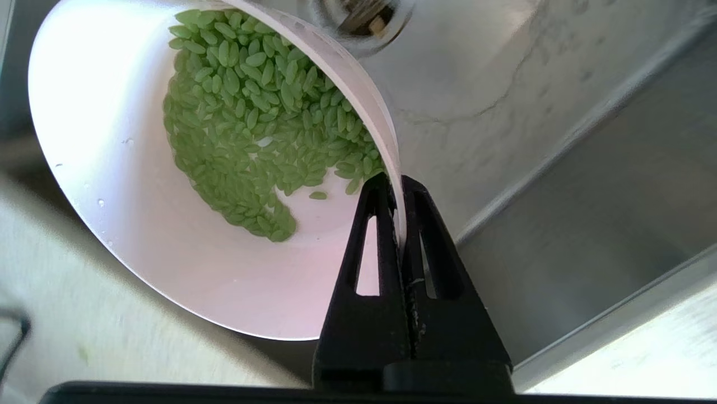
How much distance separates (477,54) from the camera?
369 mm

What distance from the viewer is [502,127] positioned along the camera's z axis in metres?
0.384

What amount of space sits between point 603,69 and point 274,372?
0.413 meters

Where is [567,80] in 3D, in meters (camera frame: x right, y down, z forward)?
(0.205, -0.121, 0.355)

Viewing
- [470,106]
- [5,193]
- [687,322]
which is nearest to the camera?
[687,322]

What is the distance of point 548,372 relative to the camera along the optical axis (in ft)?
0.763

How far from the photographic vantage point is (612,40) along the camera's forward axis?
0.334 m

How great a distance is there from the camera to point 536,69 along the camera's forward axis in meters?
0.359

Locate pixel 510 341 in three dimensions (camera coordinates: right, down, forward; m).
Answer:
(0.116, 0.107, 0.278)

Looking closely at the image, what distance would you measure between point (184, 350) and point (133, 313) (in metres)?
0.051

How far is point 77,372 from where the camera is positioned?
1.103 ft

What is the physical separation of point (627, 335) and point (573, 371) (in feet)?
0.132

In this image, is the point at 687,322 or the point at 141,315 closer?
the point at 687,322

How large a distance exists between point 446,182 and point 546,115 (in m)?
0.124

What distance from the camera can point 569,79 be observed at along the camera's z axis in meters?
0.354

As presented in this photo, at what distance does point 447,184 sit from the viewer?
0.418 metres

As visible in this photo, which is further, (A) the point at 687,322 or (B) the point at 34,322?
(B) the point at 34,322

